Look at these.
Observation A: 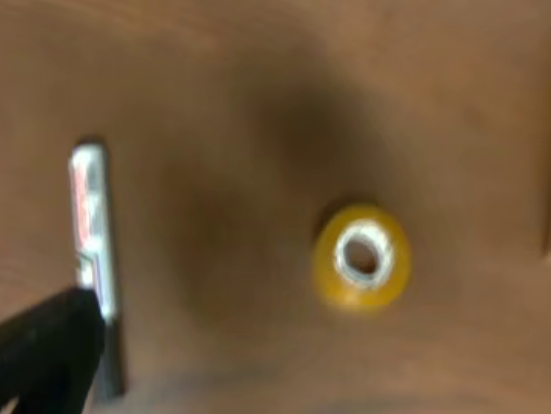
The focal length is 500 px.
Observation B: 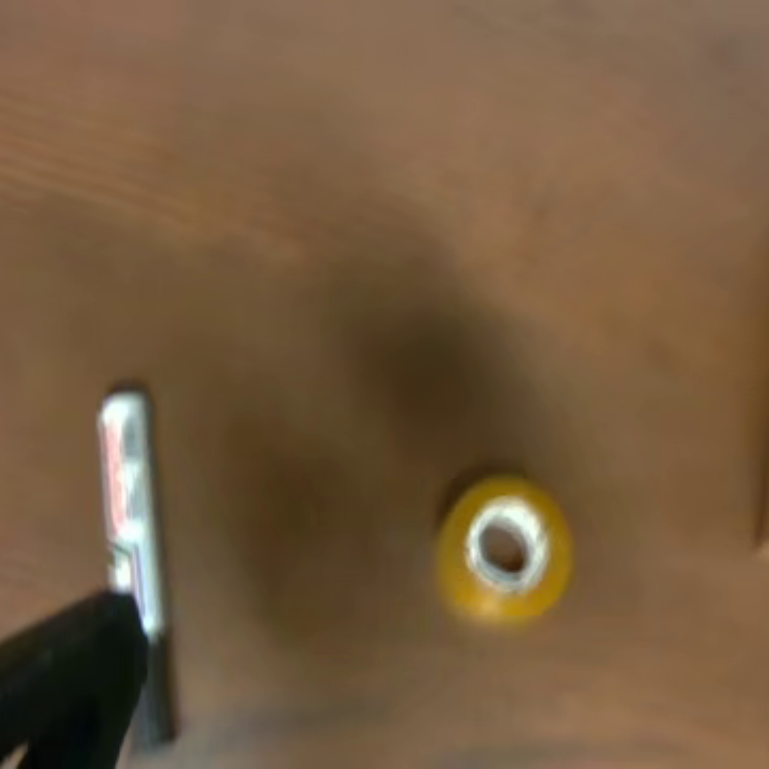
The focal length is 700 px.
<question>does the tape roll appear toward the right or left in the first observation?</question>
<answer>Right</answer>
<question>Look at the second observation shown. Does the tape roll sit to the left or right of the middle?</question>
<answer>Right</answer>
